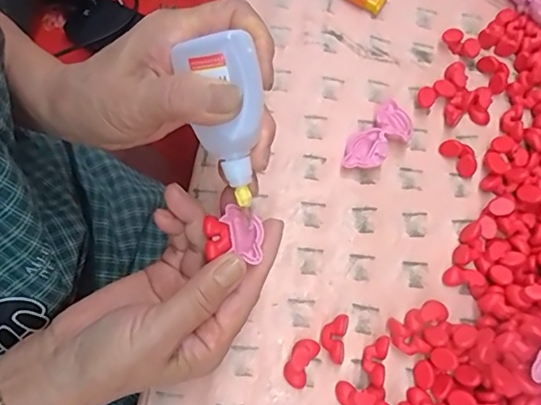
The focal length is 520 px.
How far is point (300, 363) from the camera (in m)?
0.327
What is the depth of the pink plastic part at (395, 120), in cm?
38.6
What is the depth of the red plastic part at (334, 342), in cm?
34.0
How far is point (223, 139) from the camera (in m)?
0.265
